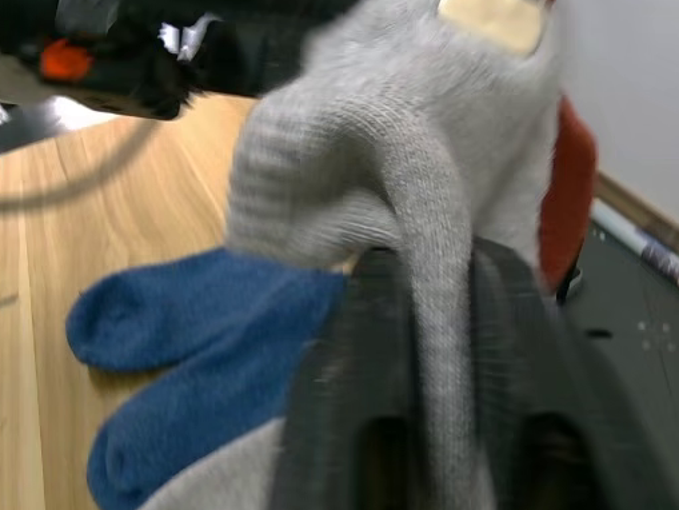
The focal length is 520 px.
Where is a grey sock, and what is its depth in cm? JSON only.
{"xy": [407, 142], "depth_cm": 8.6}
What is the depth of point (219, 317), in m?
0.334
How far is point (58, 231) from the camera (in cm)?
43.3
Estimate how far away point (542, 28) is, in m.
0.110
